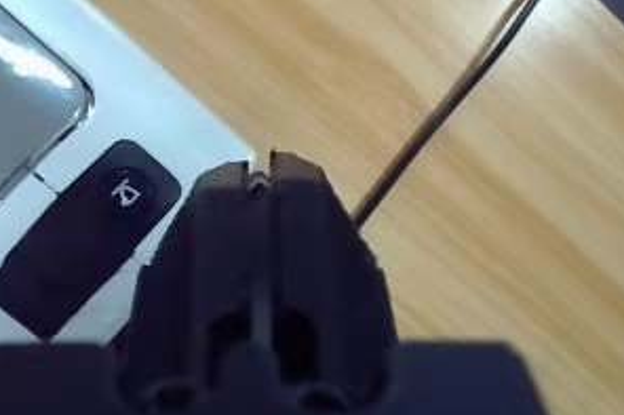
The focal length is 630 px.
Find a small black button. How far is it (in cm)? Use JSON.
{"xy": [95, 224], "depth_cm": 14.5}
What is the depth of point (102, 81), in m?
0.155
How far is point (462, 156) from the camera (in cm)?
40.9
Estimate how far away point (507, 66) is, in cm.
42.3
